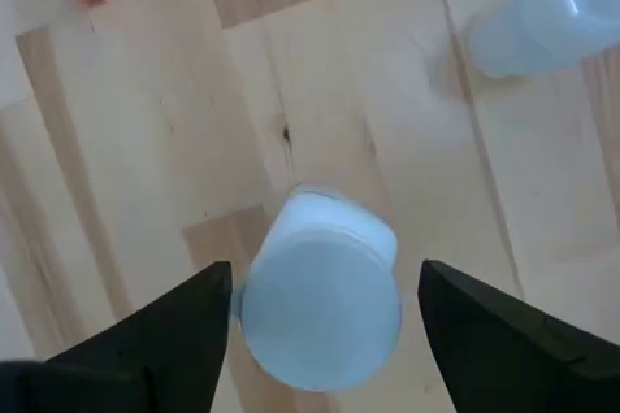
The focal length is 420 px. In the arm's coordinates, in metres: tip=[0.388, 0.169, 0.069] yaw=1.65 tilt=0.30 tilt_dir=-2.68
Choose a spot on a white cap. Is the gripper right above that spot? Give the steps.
White cap: at (321, 290)
Spot straight below the gripper: (329, 280)
Offset right in the picture: about -0.002 m
Offset up in the picture: about 0.000 m
Picture right, in the arm's axes = (cos(yaw), sin(yaw)) = (cos(1.65), sin(1.65)) = (-0.079, 0.997)
Picture up, in the arm's axes = (-sin(yaw), cos(yaw)) = (-0.997, -0.079)
Move = offset right * picture right + offset up * picture up = -0.002 * (-0.079, 0.997) + 0.000 * (-0.997, -0.079) = (0.000, -0.002) m
Goal = tip + move = (0.388, 0.169) + (0.000, -0.002) = (0.388, 0.167) m
Length of the move = sqrt(0.000^2 + (-0.002)^2) = 0.002 m
Lined up (within 0.02 m)? 0.002 < 0.02, so yes
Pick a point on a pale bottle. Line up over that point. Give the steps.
Pale bottle: at (555, 24)
Spot straight below the gripper: (329, 280)
Offset right in the picture: about 0.061 m
Offset up in the picture: about 0.069 m
Picture right, in the arm's axes = (cos(yaw), sin(yaw)) = (cos(1.65), sin(1.65)) = (-0.079, 0.997)
Picture up, in the arm's axes = (-sin(yaw), cos(yaw)) = (-0.997, -0.079)
Move = offset right * picture right + offset up * picture up = 0.061 * (-0.079, 0.997) + 0.069 * (-0.997, -0.079) = (-0.074, 0.055) m
Goal = tip + move = (0.388, 0.169) + (-0.074, 0.055) = (0.314, 0.224) m
Length of the move = sqrt((-0.074)^2 + 0.055^2) = 0.092 m
Lined up before the move (within 0.02 m)? 0.092 >= 0.02, so no
